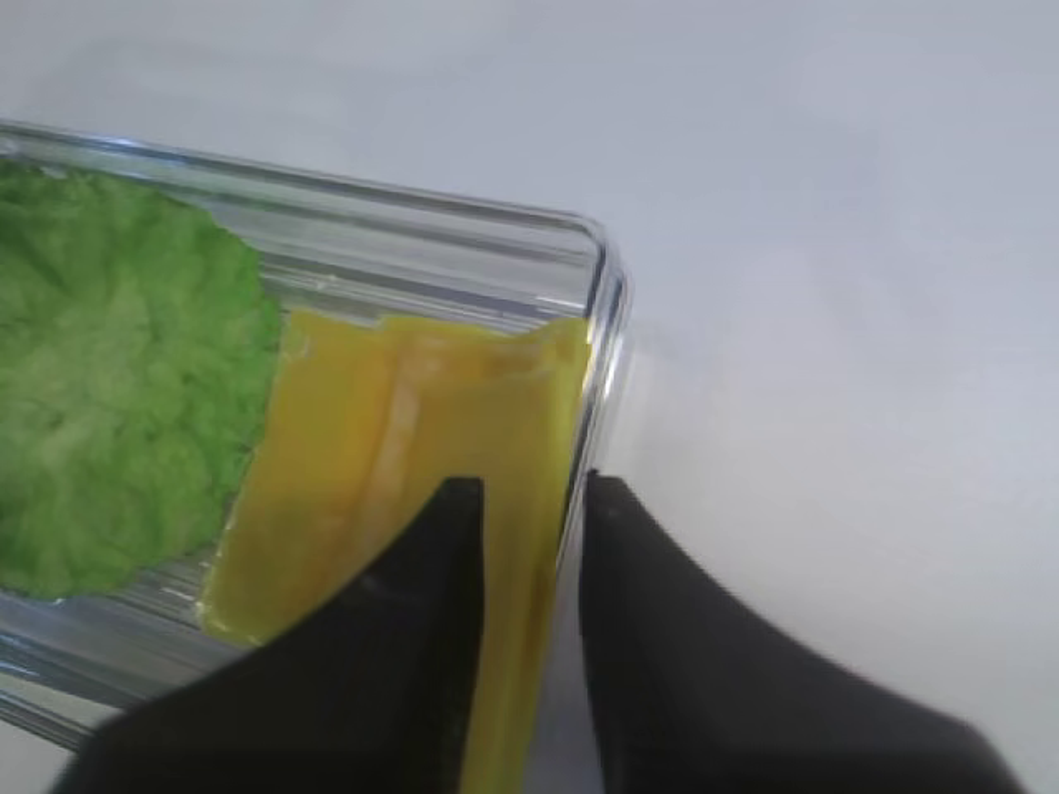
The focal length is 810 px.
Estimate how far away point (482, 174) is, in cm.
24.9
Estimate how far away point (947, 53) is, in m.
0.223
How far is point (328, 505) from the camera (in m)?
0.209
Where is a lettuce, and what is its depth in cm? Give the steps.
Position in the image: (141, 321)
Opposite edges: (140, 186), (140, 568)
Size in pixels = 568 − 186 = 382 px
True size ≈ 10.4 cm
Depth = focal length × true size / size in pixels = 810 × 10.4 / 382 = 22.1 cm
